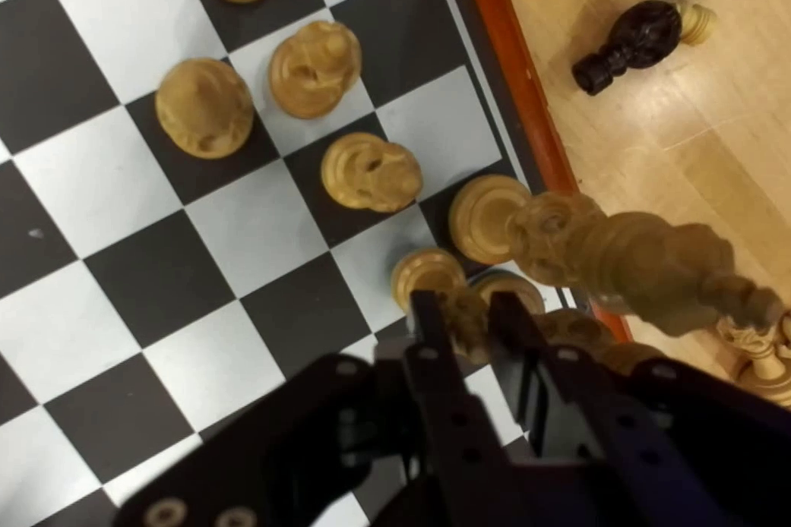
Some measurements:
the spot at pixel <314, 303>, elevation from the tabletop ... 2 cm
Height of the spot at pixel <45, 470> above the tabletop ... 2 cm
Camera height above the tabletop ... 23 cm
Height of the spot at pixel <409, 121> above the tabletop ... 2 cm
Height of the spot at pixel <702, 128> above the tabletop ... 0 cm
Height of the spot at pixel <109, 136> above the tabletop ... 2 cm
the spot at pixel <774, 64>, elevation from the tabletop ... 0 cm
